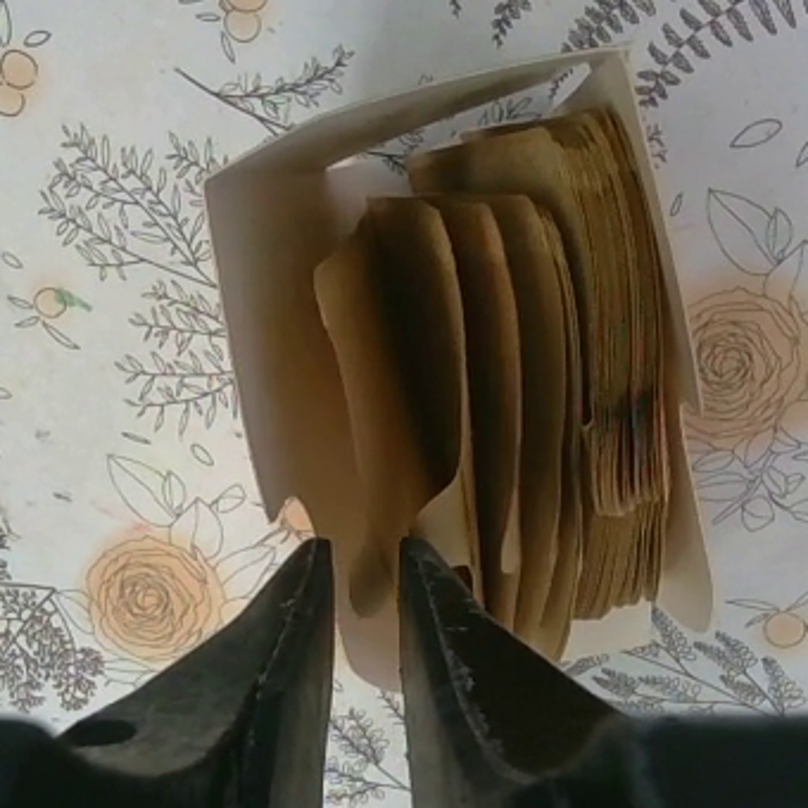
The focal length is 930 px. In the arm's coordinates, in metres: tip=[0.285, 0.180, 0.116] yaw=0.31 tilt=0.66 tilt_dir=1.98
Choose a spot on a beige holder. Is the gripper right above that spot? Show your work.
Beige holder: at (300, 438)
Where the gripper would land: (359, 568)
Error right in the image ≈ -0.008 m
Error up in the image ≈ 0.022 m
Image right, in the arm's axes = (cos(yaw), sin(yaw)) = (cos(0.31), sin(0.31)) = (0.952, 0.305)
Image up, in the arm's axes = (-sin(yaw), cos(yaw)) = (-0.305, 0.952)
Move = error right · image right + error up · image up = -0.008 · (0.952, 0.305) + 0.022 · (-0.305, 0.952) = (-0.014, 0.019) m
Target = tip + move = (0.285, 0.180) + (-0.014, 0.019) = (0.271, 0.199) m
Distance to move = √((-0.014)² + 0.019²) = 0.024 m
Lined up (within 0.02 m)? 0.024 ≥ 0.02, so no
